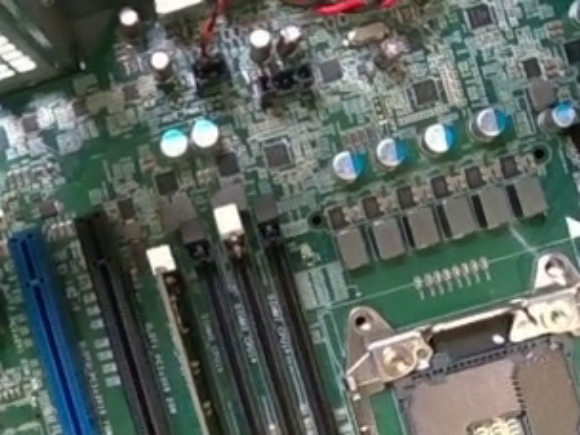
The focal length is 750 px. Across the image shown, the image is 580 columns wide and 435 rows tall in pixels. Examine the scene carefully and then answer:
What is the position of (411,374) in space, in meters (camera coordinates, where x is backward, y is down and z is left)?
(-0.220, 0.045, -0.034)

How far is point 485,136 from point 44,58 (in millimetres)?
126

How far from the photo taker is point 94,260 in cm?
21.0

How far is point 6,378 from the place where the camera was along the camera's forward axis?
0.216 metres

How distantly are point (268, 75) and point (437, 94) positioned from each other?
5.0 cm

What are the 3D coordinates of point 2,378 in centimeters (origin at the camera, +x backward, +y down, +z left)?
(-21.6, 4.9, 8.7)

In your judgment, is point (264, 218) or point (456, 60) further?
point (456, 60)

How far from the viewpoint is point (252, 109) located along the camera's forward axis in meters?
0.225

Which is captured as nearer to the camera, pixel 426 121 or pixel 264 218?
pixel 264 218

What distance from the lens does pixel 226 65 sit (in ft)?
0.690

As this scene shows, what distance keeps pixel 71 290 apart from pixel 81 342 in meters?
0.016

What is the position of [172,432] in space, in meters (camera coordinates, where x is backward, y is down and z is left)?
(-0.218, 0.064, 0.035)

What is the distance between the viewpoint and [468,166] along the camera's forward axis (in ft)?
0.748

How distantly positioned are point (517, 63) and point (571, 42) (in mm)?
16

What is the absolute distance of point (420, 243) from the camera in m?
0.219

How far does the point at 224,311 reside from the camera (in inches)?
8.50

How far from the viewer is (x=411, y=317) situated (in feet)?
0.736

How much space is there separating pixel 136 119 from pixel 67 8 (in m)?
0.037

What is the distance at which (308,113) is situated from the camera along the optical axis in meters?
0.226

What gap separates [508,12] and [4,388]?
0.609ft
